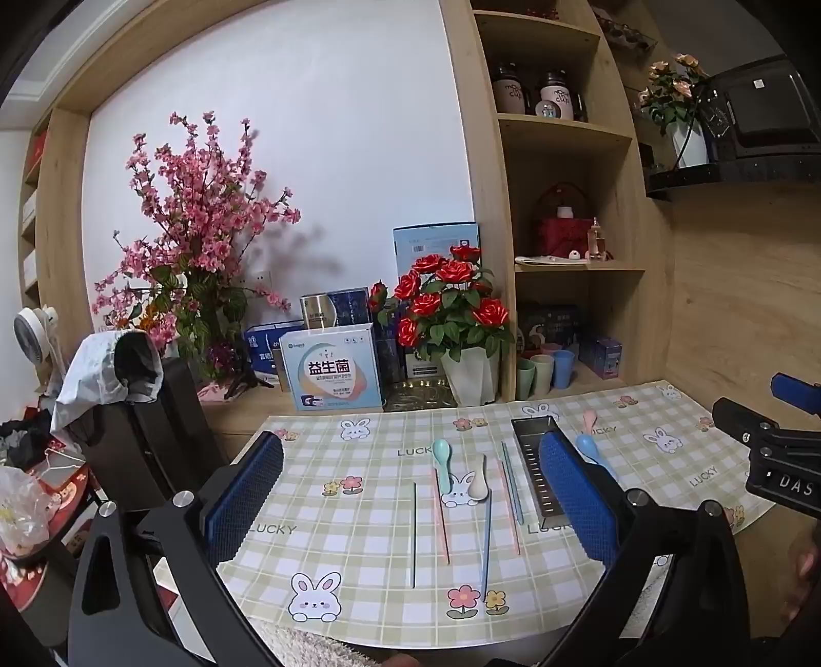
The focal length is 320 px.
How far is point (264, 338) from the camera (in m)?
1.075
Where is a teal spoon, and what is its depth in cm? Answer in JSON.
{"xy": [440, 445], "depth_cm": 62.8}
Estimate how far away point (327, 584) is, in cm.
33.7
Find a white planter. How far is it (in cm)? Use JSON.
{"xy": [471, 376], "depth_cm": 79.6}
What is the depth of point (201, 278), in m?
0.899
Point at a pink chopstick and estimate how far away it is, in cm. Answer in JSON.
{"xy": [503, 475], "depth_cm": 53.4}
